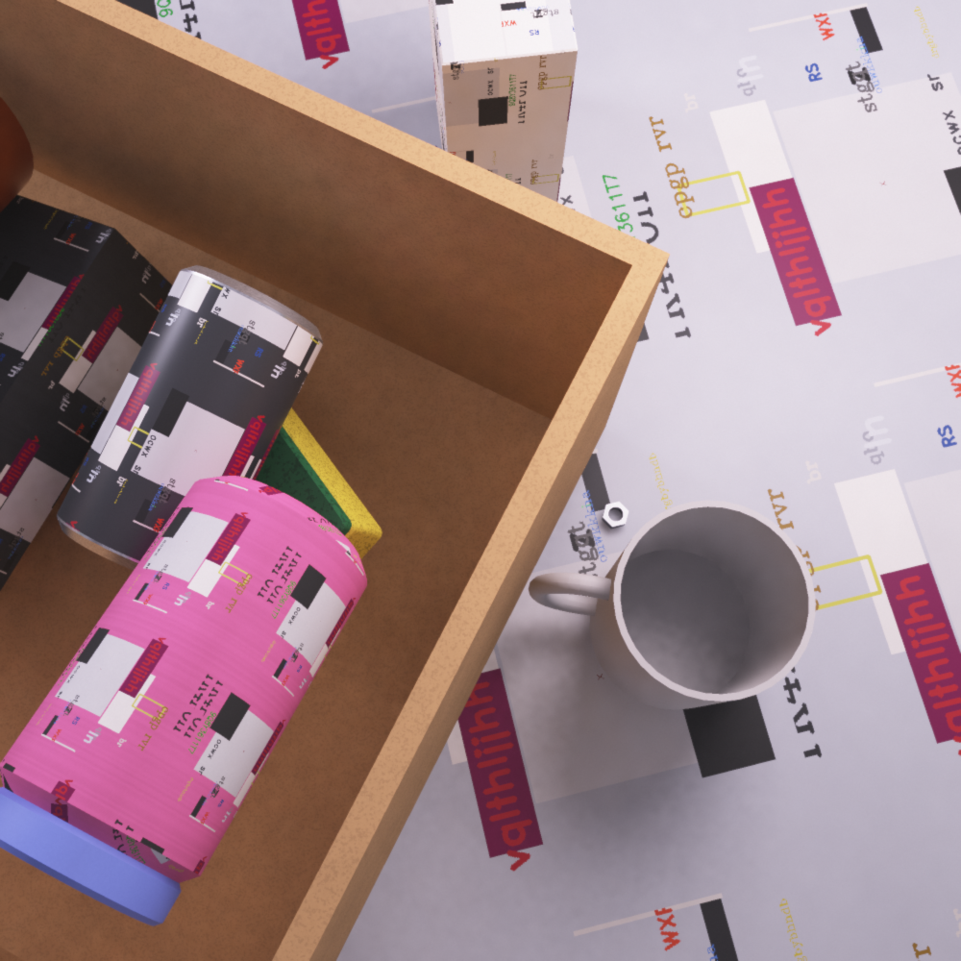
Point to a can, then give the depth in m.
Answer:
(189, 410), 0.414 m

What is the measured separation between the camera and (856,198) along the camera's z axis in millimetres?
637

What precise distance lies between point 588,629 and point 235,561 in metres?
0.263

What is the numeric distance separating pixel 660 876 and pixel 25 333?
16.41 inches

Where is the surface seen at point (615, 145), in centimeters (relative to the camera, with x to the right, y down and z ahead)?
(8.3, -20.6, 64.7)

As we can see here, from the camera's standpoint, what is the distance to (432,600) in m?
0.576

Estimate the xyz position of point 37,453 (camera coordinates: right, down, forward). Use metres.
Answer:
(-0.218, -0.014, 0.518)

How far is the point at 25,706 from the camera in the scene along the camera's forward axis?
563 mm

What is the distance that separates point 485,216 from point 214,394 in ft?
0.419

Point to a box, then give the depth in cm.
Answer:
(505,86), 49.7 cm

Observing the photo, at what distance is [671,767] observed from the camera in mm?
556

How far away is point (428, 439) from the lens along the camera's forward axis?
59.8cm

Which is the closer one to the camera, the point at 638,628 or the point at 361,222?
the point at 361,222

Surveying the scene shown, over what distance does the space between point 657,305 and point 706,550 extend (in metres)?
0.154

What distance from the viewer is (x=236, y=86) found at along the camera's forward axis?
41.1 centimetres

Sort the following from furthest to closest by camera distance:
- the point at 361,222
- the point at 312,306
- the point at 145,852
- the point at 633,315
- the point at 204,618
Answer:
the point at 312,306 > the point at 361,222 > the point at 633,315 > the point at 204,618 > the point at 145,852

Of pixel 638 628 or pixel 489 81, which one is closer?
pixel 489 81

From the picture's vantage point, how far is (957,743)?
1.833ft

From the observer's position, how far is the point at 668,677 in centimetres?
56.4
